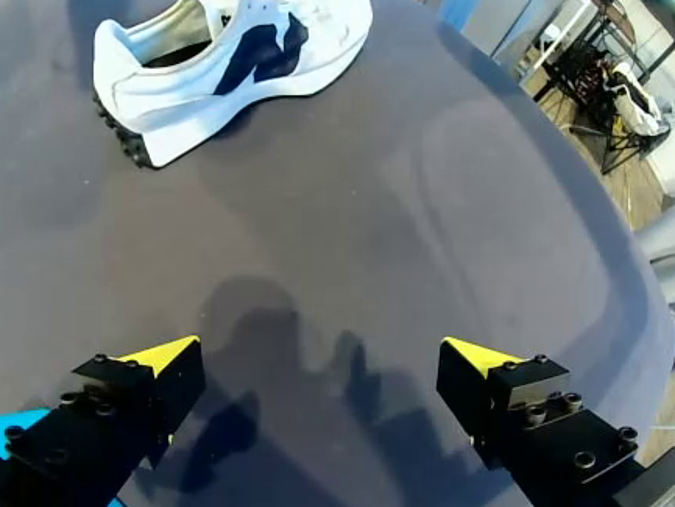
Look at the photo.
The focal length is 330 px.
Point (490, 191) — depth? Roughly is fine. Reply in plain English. Close to 30 centimeters.
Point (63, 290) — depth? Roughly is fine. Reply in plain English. Close to 20 centimeters.
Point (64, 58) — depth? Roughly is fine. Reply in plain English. Close to 25 centimeters.
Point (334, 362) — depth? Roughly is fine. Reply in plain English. Close to 23 centimeters.
